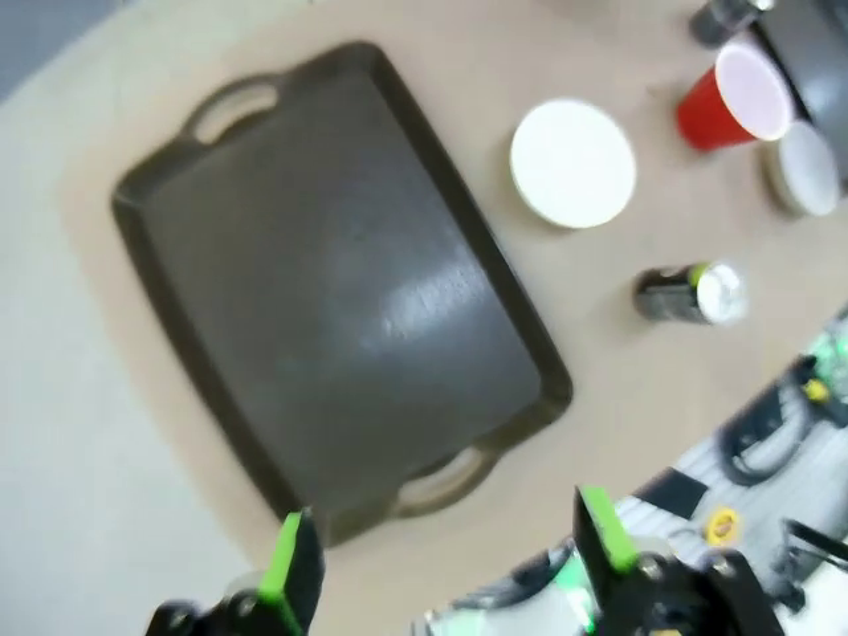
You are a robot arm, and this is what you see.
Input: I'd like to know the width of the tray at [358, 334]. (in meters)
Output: 0.290 meters
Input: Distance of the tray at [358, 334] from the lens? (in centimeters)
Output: 40.6 centimeters
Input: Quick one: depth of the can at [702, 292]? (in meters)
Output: 0.337 meters
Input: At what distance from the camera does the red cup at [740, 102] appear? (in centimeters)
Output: 33.5 centimeters
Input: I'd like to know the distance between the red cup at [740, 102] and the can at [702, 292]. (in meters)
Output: 0.192 meters
